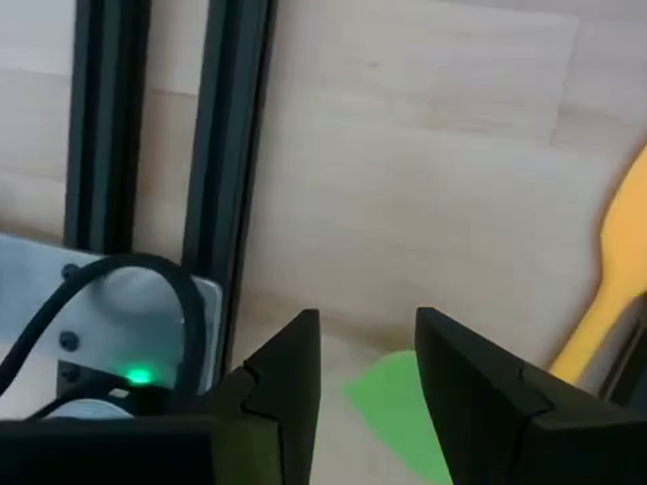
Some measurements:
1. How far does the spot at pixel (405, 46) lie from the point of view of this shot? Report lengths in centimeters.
16.2 centimeters
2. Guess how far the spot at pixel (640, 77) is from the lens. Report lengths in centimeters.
15.0 centimeters
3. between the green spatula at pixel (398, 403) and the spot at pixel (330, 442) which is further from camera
the spot at pixel (330, 442)
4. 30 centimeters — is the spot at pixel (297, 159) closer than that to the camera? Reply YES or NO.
YES
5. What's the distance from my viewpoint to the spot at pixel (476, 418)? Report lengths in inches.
2.8 inches
